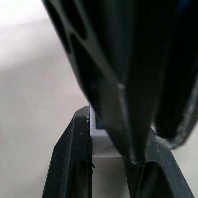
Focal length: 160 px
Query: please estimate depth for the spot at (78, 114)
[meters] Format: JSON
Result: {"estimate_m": 0.081}
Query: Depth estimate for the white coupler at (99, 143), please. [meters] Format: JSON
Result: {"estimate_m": 0.075}
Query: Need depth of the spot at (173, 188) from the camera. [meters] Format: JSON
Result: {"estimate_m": 0.056}
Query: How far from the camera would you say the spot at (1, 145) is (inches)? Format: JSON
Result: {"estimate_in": 3.9}
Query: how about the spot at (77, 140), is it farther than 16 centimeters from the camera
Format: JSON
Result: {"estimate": false}
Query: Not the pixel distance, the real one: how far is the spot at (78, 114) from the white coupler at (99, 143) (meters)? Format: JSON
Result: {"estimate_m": 0.017}
